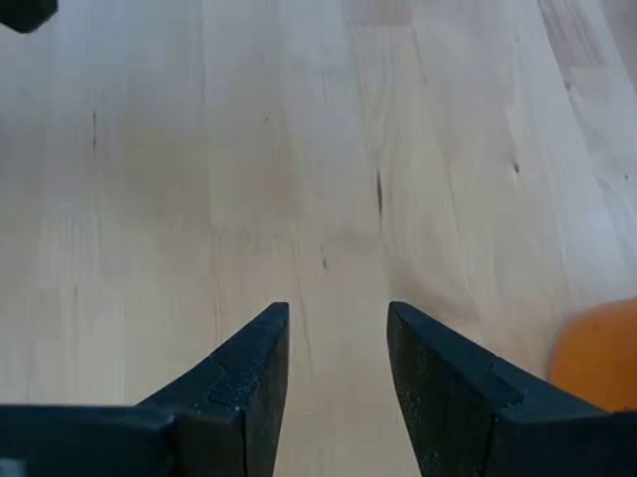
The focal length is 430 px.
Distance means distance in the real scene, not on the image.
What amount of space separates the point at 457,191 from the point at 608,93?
0.448ft

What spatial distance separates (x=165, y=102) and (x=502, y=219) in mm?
214

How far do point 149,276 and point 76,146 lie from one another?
92 mm

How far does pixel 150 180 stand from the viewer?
241 millimetres

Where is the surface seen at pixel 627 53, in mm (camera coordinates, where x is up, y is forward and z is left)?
(129, 309, -215)

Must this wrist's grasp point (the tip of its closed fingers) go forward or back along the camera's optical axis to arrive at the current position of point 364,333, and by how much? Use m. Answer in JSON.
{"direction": "forward", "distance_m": 0.118}

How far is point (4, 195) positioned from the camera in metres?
0.230

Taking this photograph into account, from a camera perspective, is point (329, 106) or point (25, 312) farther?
point (329, 106)

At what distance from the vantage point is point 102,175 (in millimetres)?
239

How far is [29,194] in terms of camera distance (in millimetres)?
231

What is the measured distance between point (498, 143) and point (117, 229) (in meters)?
0.233

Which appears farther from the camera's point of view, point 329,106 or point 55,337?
point 329,106

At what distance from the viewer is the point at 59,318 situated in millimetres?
213

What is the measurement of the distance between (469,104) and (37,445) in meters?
0.293

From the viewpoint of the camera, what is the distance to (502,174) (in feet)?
0.877

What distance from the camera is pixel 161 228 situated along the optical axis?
233 mm

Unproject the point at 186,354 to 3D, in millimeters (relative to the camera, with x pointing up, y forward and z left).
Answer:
(-59, 214, 67)

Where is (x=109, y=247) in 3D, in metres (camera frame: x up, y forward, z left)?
(-0.005, 0.227, 0.114)

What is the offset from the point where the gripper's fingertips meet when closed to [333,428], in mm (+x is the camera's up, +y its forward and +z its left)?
(-74, 102, -3)

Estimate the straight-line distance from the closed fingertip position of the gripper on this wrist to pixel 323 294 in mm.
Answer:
122

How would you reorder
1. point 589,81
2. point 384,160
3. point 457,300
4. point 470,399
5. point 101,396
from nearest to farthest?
point 470,399, point 101,396, point 457,300, point 384,160, point 589,81

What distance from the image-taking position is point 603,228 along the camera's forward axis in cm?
26.3

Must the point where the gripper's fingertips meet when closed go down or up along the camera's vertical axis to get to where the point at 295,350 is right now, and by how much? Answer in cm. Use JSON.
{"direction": "down", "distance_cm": 3.8}

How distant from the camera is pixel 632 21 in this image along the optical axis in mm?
319

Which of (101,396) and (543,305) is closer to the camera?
(101,396)

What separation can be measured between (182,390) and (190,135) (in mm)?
217

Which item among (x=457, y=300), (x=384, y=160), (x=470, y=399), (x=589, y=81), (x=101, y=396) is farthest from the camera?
(x=589, y=81)
